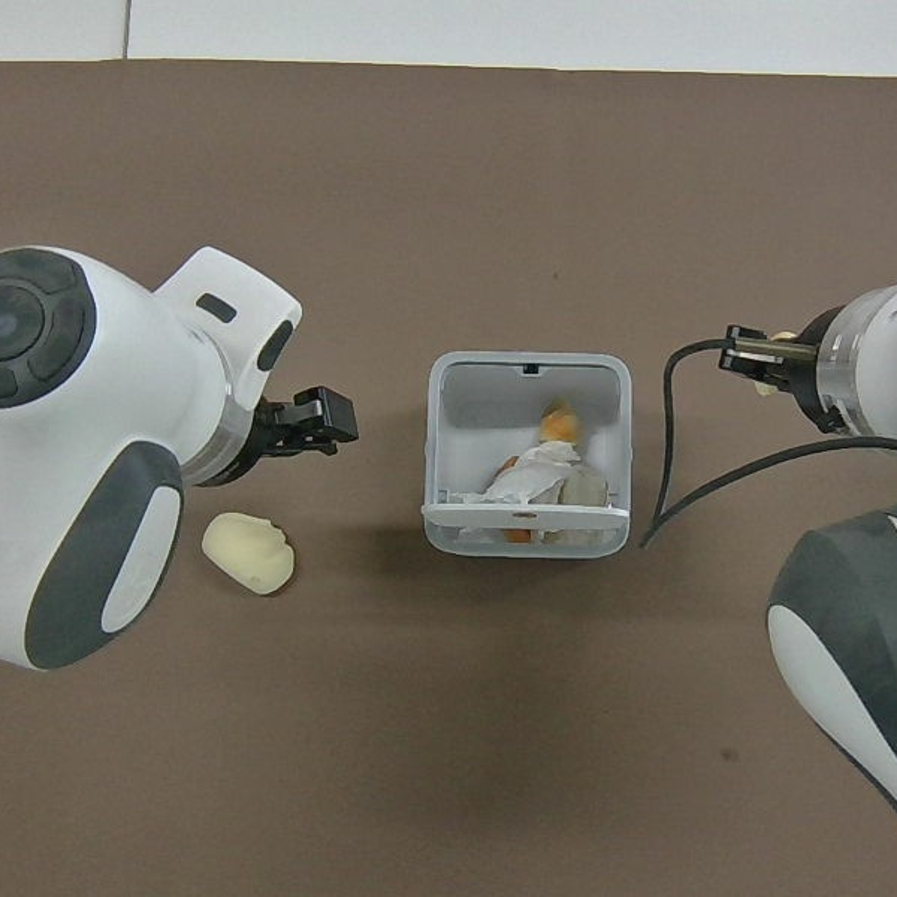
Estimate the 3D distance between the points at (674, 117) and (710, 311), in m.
0.185
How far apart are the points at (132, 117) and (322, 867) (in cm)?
67.5
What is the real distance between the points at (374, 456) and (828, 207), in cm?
46.3
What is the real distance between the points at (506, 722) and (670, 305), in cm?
38.5
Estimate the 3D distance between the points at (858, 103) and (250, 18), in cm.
56.1
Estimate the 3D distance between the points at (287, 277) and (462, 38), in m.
0.273
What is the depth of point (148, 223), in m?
0.899
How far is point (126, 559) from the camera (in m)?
0.456
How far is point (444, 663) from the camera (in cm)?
85.7
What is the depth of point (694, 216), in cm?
92.0
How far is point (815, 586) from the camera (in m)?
0.411
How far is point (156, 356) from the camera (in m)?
0.454
